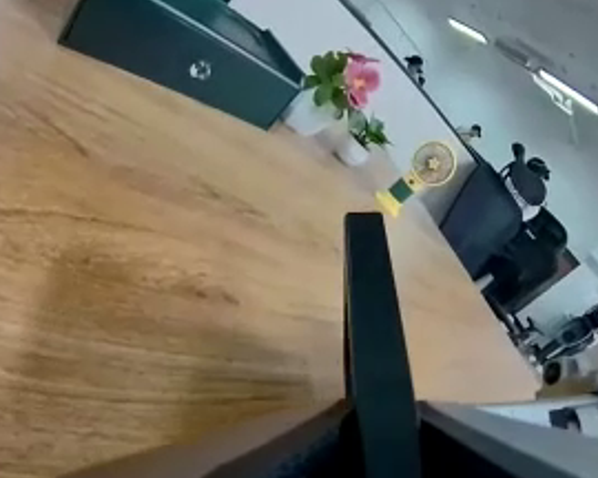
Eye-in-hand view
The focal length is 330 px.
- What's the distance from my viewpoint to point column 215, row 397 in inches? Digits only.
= 6.0
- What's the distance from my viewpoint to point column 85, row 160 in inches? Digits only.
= 7.5
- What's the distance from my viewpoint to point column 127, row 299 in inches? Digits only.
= 6.2
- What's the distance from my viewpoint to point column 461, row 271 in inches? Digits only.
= 25.6
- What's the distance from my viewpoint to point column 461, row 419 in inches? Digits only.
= 3.2
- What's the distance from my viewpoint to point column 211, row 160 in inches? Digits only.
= 11.2
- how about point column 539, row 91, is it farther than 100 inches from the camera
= yes
